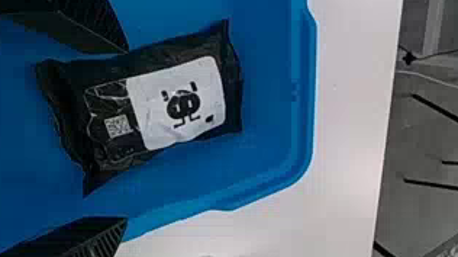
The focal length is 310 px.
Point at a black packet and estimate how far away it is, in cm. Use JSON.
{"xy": [144, 100], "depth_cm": 20.6}
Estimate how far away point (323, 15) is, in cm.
29.6
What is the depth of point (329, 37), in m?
0.308
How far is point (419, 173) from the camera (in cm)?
198.5
